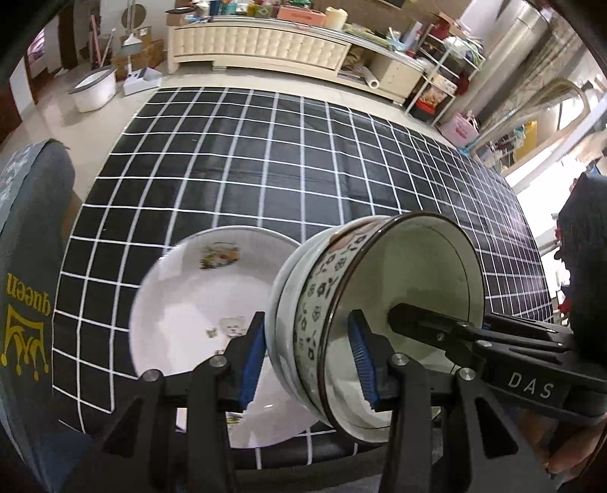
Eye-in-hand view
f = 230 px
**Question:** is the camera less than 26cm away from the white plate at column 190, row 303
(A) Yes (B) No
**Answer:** A

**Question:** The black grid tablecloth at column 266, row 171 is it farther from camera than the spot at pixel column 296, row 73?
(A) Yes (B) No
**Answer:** B

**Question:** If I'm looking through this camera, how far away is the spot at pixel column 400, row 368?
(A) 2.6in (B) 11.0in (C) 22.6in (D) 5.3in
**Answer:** A

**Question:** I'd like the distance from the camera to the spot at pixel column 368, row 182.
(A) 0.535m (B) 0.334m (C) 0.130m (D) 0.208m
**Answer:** B

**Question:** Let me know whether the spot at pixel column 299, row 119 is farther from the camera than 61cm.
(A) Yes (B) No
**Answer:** B

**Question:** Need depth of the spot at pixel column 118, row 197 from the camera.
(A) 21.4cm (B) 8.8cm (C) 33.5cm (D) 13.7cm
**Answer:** A

